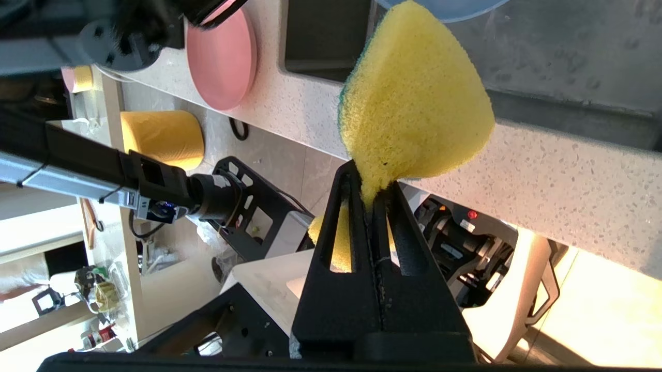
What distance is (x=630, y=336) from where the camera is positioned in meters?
1.013

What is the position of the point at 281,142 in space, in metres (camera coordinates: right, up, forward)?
(-0.281, 0.255, 1.878)

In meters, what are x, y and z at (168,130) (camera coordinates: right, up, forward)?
(-1.059, 0.377, 2.163)

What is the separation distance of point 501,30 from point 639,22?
0.498ft

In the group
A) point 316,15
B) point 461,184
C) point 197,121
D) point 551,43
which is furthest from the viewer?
point 197,121

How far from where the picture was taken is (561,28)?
17.20 inches

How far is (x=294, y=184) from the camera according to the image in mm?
1865

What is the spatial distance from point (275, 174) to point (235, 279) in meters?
1.640

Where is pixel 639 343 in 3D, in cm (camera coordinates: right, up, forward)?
(94.0, -47.2, 100.3)

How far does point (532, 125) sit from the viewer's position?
12.84 inches

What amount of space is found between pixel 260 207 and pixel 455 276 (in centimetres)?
68.0

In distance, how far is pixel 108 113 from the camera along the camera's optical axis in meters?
1.096

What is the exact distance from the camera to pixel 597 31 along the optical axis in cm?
41.5

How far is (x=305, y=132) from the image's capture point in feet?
1.694

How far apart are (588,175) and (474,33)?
12.11 inches

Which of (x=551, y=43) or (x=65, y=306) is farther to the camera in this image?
(x=65, y=306)

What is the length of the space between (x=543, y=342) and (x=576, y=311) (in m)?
0.171

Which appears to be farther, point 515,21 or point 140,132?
point 140,132

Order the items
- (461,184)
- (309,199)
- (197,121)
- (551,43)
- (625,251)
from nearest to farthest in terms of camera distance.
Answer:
(625,251), (461,184), (551,43), (309,199), (197,121)

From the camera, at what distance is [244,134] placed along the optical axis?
2086 millimetres

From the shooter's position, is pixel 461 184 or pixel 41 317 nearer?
pixel 461 184

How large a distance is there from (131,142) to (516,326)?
211.7 centimetres

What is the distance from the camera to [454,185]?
381 mm
